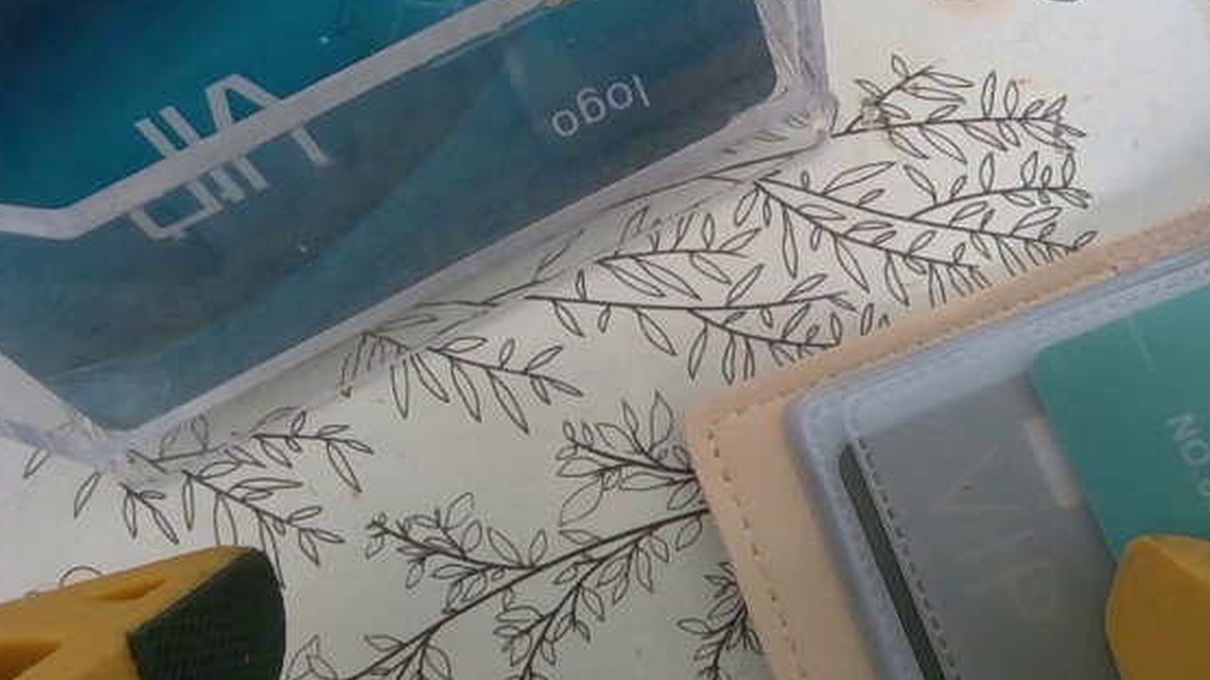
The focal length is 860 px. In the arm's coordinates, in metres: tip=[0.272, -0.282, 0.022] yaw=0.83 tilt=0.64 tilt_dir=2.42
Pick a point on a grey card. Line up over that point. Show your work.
Grey card: at (969, 572)
Spot straight below the gripper: (695, 566)
Error right in the image ~ 0.032 m
Error up in the image ~ 0.001 m
Image right, in the arm's axes = (cos(yaw), sin(yaw)) = (cos(0.83), sin(0.83)) = (0.675, 0.738)
Image up, in the arm's axes = (-sin(yaw), cos(yaw)) = (-0.738, 0.675)
Move = error right * image right + error up * image up = 0.032 * (0.675, 0.738) + 0.001 * (-0.738, 0.675) = (0.021, 0.024) m
Target = tip + move = (0.272, -0.282) + (0.021, 0.024) = (0.293, -0.258) m
Distance to move = sqrt(0.021**2 + 0.024**2) = 0.032 m
Lined up before moving (within 0.02 m)? 0.032 >= 0.02, so no
